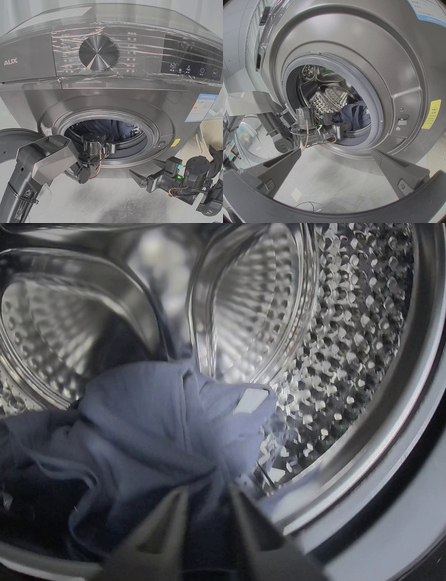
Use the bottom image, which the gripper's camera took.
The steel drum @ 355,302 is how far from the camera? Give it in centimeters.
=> It's about 18.4 centimeters away.
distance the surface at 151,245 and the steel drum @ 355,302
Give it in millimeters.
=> My estimate is 260 millimeters.
